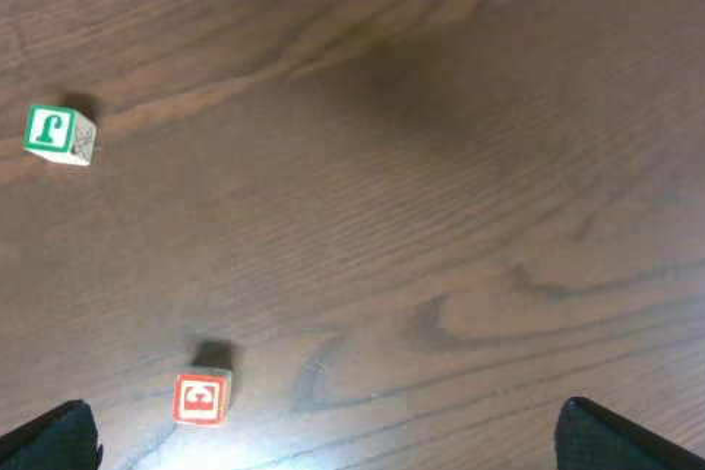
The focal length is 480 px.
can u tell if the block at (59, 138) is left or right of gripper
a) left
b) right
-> a
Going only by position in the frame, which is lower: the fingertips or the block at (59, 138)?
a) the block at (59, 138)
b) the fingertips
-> b
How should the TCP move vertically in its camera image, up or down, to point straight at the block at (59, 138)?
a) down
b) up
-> b
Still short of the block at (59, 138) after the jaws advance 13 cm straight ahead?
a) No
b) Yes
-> b
